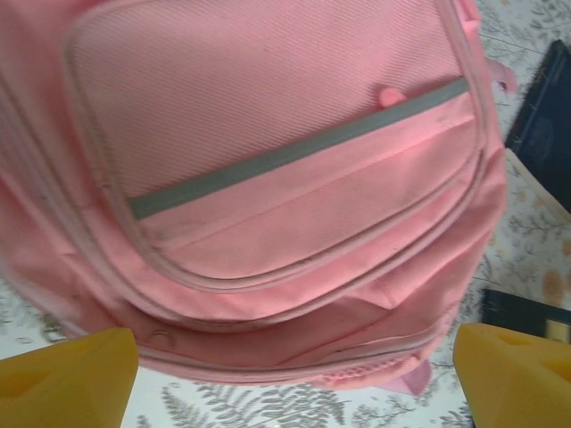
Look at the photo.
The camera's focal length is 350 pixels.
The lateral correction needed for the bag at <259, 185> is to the left.
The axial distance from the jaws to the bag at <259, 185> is 0.091 m.
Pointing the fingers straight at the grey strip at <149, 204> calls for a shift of 0.063 m left and 0.010 m up.
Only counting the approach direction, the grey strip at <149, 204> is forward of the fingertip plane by 0.068 m.
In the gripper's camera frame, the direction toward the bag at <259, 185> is up.
